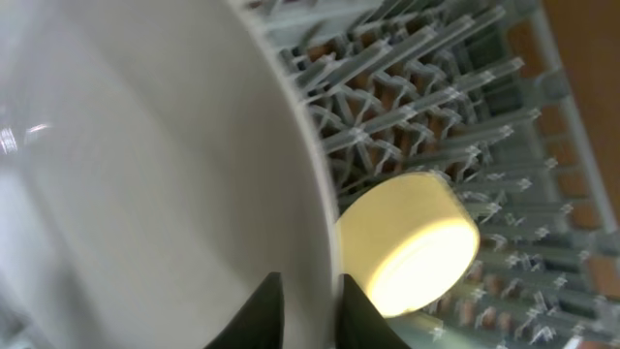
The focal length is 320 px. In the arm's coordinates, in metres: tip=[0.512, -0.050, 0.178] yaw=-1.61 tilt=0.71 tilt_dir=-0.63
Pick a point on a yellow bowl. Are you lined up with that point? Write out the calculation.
Yellow bowl: at (407, 253)
Where the gripper would land if lowered straight down: (214, 245)
Offset right in the image ≈ 0.107 m
Offset up in the image ≈ -0.001 m
Image right, in the arm's axes = (cos(yaw), sin(yaw)) = (cos(-1.61), sin(-1.61)) = (-0.039, -0.999)
Image up, in the arm's axes = (-sin(yaw), cos(yaw)) = (0.999, -0.039)
Move = offset right × image right + offset up × image up = 0.107 × (-0.039, -0.999) + (-0.001) × (0.999, -0.039) = (-0.005, -0.107) m
Goal = tip + move = (0.512, -0.050) + (-0.005, -0.107) = (0.507, -0.157) m
Length of the move = √((-0.005)² + (-0.107)²) = 0.107 m
Lined up (within 0.02 m)? 0.107 ≥ 0.02, so no
